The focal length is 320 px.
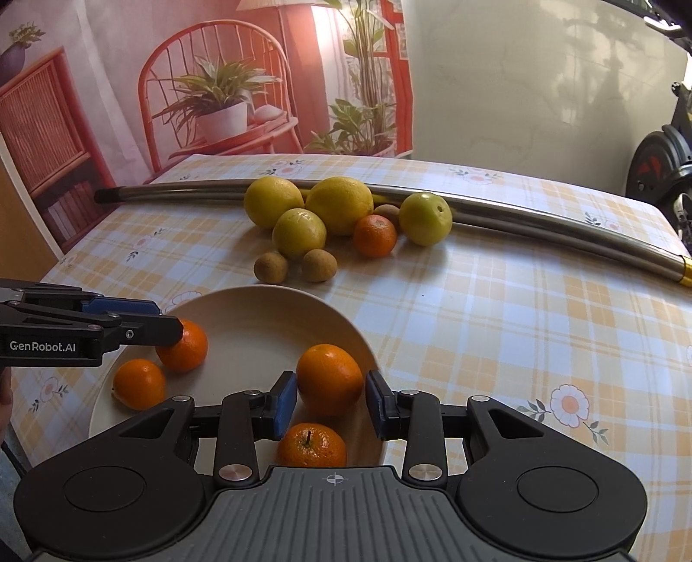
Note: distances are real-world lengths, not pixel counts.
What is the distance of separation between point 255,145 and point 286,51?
11.23 inches

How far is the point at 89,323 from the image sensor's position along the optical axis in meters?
0.127

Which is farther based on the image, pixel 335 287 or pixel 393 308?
pixel 335 287

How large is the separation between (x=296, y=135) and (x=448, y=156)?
724 mm

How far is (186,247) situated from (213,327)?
0.155m

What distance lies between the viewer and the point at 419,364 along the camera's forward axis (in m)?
0.199

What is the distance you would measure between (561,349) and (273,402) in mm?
197

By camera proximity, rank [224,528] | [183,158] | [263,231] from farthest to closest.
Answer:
[183,158]
[263,231]
[224,528]

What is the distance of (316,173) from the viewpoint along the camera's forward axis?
41.9 centimetres

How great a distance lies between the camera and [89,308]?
0.566ft

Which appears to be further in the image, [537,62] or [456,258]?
[537,62]

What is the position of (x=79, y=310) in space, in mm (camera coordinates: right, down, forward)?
(-173, 6, 172)

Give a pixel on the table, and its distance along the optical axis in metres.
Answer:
(497, 311), 0.216 metres

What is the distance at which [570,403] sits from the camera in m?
0.155

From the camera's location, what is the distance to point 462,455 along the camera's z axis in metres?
0.149

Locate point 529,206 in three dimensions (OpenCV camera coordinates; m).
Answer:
(0.223, -0.108, 0.304)

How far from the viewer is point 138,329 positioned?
0.159 m

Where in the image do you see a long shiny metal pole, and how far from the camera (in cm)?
(540,225), 24.7 cm

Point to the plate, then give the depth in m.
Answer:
(259, 311), 0.229 m

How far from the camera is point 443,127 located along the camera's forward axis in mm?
1138
